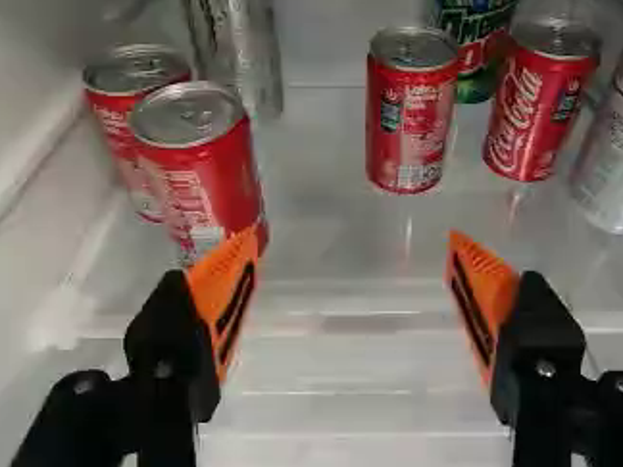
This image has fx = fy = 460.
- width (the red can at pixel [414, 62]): 5.2 cm
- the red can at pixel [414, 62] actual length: 10.9 cm
